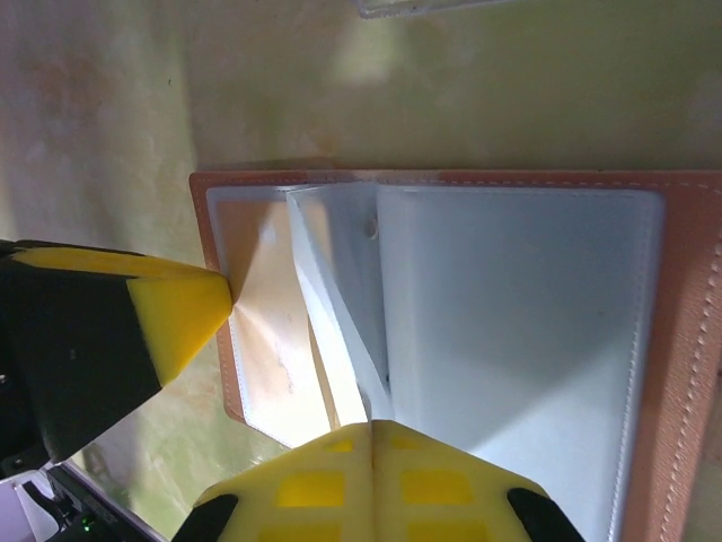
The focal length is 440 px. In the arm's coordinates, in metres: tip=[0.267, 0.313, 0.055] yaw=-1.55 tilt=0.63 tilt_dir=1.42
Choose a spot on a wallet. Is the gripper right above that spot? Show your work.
Wallet: at (525, 316)
Where the gripper would land: (449, 366)
Gap right in the picture ≈ 0.018 m
Gap up in the picture ≈ 0.020 m
Picture right, in the arm's axes = (cos(yaw), sin(yaw)) = (cos(-1.55), sin(-1.55)) = (0.021, -1.000)
Picture up, in the arm's axes = (-sin(yaw), cos(yaw)) = (1.000, 0.021)
Move = gap right · picture right + gap up · picture up = 0.018 · (0.021, -1.000) + 0.020 · (1.000, 0.021) = (0.020, -0.018) m
Target = tip + move = (0.267, 0.313) + (0.020, -0.018) = (0.287, 0.295) m
Length of the move = √(0.020² + (-0.018)²) = 0.027 m
Lined up (within 0.02 m)? 0.027 ≥ 0.02, so no
